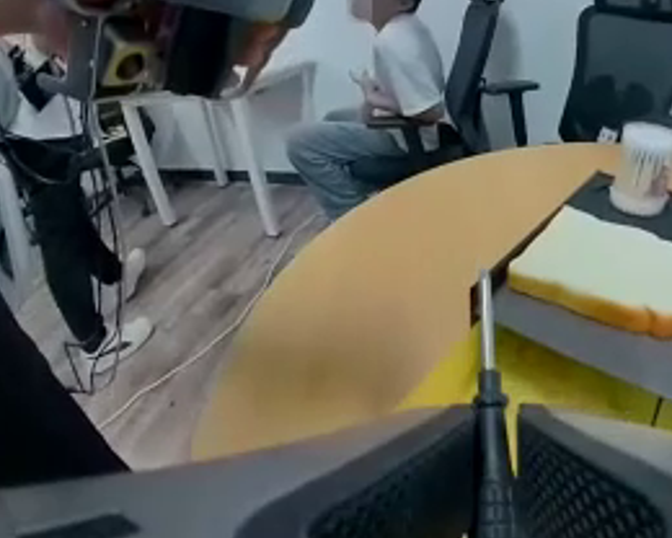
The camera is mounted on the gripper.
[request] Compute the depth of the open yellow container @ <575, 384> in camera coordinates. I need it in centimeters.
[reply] 23.9
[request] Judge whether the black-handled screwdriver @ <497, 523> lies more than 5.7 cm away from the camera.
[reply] Yes.
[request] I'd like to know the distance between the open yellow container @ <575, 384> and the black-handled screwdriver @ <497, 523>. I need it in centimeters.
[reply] 19.4
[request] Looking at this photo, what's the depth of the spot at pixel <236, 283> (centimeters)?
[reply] 178.7
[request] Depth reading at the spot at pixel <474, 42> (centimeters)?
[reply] 119.5
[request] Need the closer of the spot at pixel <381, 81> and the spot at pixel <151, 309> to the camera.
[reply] spot at pixel <381, 81>
